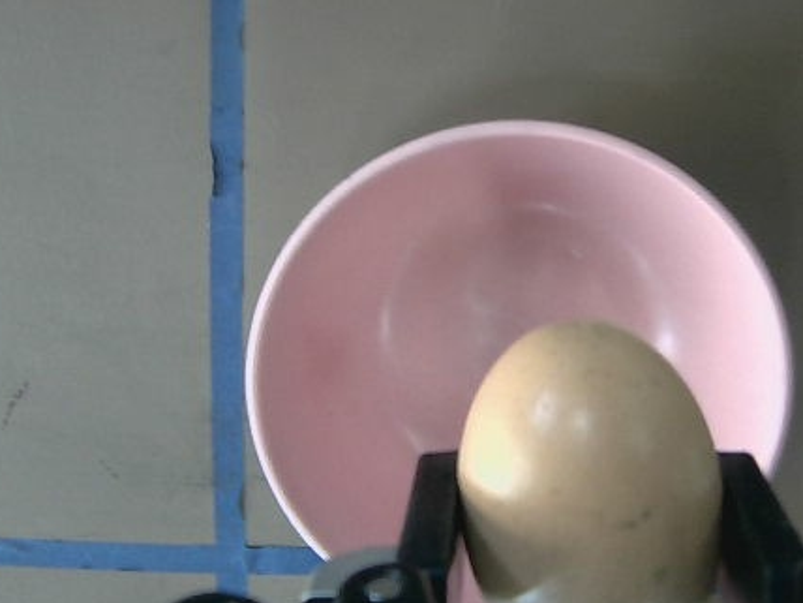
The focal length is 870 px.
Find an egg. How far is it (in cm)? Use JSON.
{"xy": [590, 470], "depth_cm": 11.9}
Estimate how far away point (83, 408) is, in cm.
27.5
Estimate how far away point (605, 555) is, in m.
0.118
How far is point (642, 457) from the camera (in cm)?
12.0
